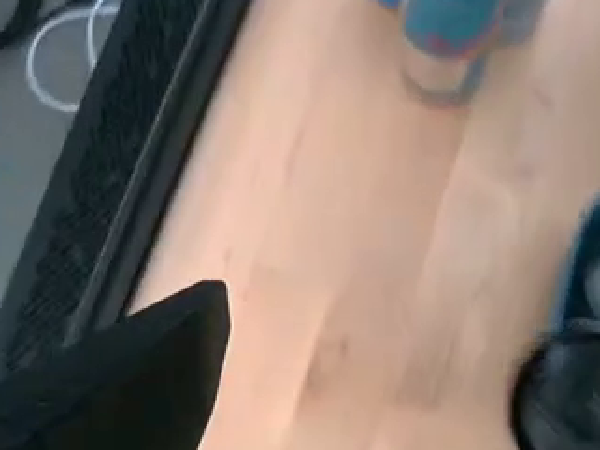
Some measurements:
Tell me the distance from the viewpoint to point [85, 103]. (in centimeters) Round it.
It's 72 cm away.
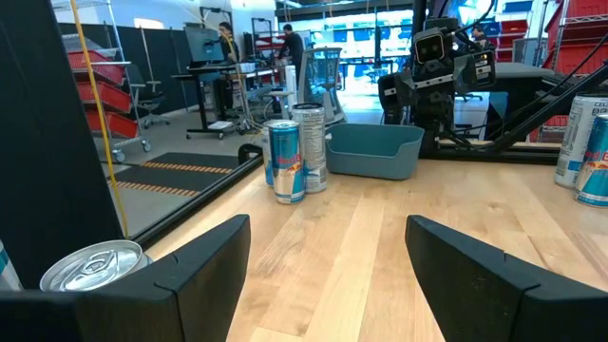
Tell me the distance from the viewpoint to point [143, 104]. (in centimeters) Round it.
It's 420 cm away.
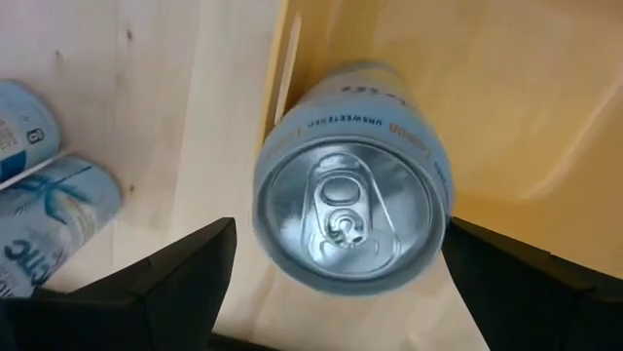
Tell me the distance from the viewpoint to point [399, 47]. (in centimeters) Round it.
It's 18 cm away.
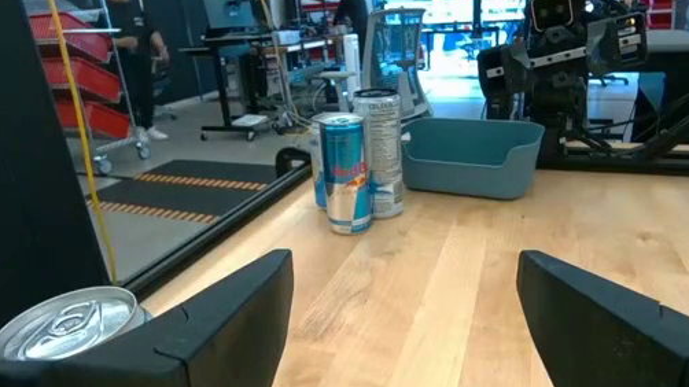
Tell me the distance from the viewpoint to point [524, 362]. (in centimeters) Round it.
It's 34 cm away.
